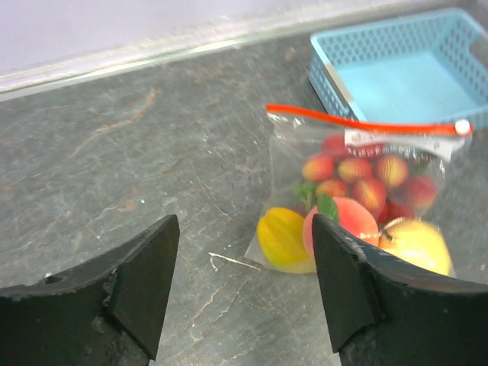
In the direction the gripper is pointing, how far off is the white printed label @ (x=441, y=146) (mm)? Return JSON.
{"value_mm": 158}

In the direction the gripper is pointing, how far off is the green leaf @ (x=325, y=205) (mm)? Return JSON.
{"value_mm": 95}

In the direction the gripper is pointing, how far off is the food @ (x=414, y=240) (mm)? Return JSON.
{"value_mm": 61}

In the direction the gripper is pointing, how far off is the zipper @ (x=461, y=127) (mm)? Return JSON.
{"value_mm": 204}

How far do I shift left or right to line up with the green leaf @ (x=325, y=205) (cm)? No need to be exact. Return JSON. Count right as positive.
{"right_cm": 8}

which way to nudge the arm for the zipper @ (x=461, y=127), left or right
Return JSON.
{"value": "right"}

